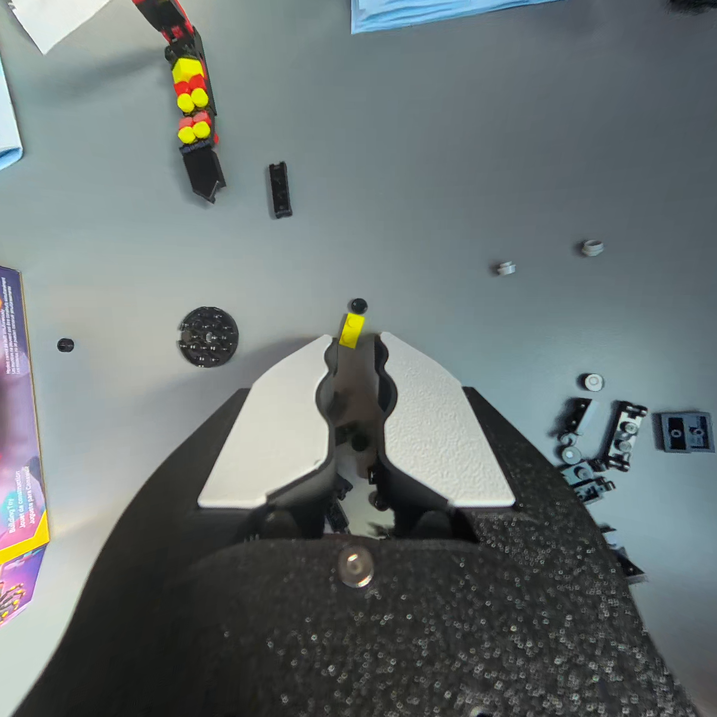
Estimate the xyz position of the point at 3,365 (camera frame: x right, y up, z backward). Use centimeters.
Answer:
(-19.0, -0.4, -16.1)

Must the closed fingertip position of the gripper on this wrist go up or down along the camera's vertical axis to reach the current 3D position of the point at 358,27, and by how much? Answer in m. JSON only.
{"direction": "up", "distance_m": 0.160}

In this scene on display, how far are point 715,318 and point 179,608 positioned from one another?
201 mm

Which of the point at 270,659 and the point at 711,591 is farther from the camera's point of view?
the point at 711,591

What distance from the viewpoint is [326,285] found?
152mm

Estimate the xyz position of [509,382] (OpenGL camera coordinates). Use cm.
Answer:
(6.9, -1.1, -13.7)

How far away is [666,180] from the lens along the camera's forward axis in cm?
13.1

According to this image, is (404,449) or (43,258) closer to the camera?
(404,449)

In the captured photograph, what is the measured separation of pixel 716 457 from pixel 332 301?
177 millimetres

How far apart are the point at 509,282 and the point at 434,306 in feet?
0.12

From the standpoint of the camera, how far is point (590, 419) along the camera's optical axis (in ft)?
0.41

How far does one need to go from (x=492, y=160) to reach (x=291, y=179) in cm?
9.9

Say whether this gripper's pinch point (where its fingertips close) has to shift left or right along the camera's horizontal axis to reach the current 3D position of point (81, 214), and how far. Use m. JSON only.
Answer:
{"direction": "left", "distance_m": 0.160}

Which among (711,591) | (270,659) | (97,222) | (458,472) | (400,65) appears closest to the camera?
(270,659)

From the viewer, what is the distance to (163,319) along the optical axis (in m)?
0.16

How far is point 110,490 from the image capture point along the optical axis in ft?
0.54

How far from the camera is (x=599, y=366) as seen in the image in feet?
0.43

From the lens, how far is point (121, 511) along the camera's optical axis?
0.16m

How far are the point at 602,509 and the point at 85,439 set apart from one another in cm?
26.0

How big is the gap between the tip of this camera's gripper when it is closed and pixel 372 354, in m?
0.01

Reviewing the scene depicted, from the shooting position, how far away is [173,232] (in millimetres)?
165

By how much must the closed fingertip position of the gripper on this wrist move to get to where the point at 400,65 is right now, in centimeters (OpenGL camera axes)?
(2.1, 13.8, -0.8)

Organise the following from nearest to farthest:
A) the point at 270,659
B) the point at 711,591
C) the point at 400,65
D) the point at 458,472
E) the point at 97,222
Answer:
the point at 270,659 → the point at 458,472 → the point at 711,591 → the point at 400,65 → the point at 97,222

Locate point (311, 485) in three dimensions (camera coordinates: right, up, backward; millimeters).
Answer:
(-11, -29, -69)

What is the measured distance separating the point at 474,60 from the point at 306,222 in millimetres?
111

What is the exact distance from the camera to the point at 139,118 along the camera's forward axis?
17.2 cm

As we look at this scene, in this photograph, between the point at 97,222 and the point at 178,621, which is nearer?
the point at 178,621
